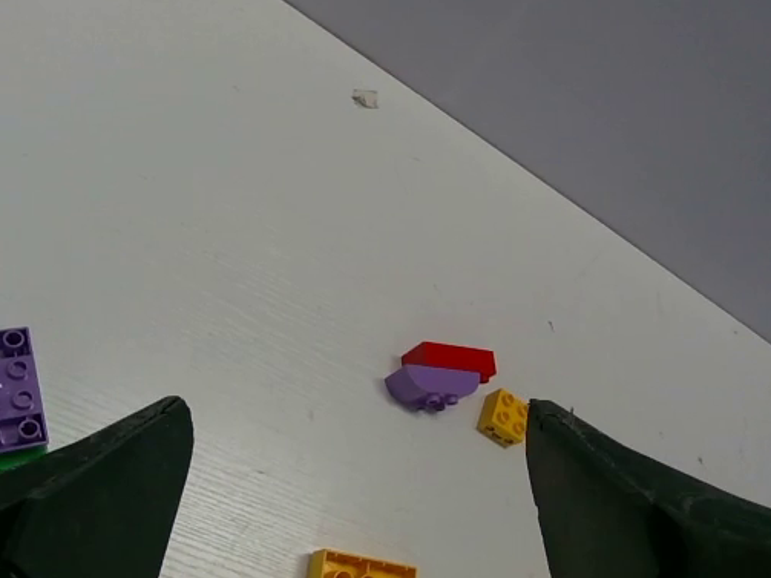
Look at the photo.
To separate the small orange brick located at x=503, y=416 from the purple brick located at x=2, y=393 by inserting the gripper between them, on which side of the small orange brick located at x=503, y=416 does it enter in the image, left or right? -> left
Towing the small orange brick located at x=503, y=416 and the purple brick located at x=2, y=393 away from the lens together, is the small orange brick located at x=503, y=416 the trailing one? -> no
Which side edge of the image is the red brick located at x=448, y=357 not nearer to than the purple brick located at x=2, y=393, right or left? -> left
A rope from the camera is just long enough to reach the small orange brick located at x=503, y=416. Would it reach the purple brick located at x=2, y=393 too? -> yes
